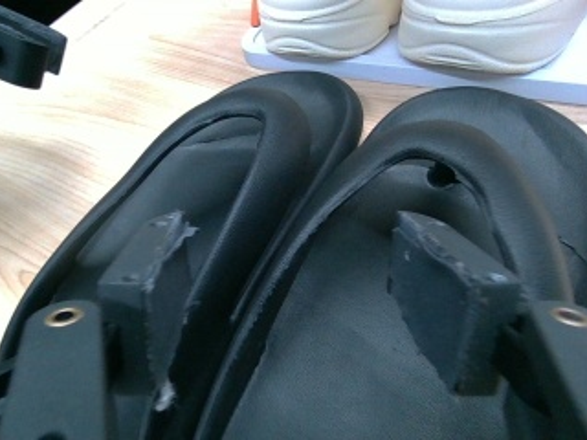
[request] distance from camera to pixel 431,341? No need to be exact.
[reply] 3 in.
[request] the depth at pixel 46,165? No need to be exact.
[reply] Pixel 46,165 sits about 11 in away.
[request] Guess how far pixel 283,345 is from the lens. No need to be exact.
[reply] Somewhere near 6 in.
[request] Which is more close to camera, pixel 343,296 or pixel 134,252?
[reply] Pixel 134,252 is in front.
